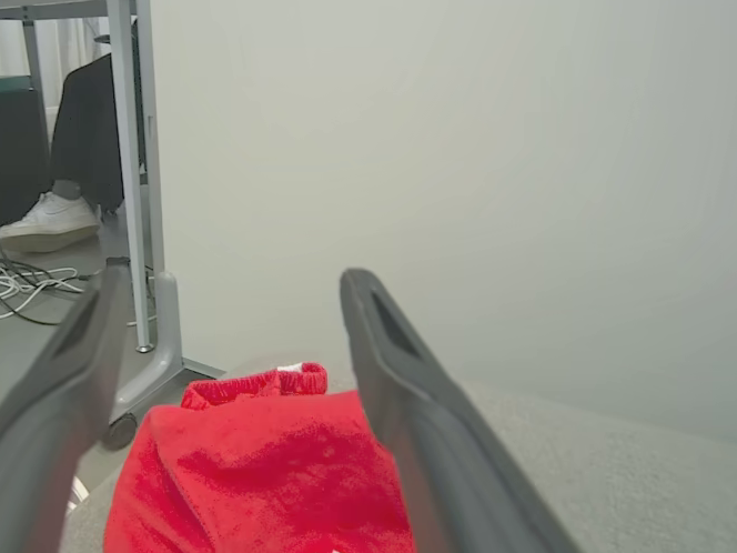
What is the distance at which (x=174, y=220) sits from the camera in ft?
2.81

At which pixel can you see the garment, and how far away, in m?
(251, 508), 0.259 m

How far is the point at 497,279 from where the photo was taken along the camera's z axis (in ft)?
2.35

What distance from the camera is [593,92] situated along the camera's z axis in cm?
60.9

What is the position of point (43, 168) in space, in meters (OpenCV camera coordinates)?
(-1.118, -0.375, 1.696)

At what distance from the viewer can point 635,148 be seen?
61.6cm

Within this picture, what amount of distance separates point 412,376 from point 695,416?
72.4cm

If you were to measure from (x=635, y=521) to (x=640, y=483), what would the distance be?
3.8 cm

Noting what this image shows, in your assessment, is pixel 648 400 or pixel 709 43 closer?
pixel 709 43

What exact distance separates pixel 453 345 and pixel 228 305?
0.36 meters

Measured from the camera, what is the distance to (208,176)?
802mm

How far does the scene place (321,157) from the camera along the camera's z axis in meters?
0.73

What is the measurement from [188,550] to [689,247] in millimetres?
593

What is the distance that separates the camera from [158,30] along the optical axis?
0.74m

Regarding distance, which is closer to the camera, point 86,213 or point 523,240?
point 523,240

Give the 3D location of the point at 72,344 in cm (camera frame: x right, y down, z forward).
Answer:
(-4.5, 1.1, 7.8)

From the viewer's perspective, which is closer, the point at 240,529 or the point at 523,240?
the point at 240,529

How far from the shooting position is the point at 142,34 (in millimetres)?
749
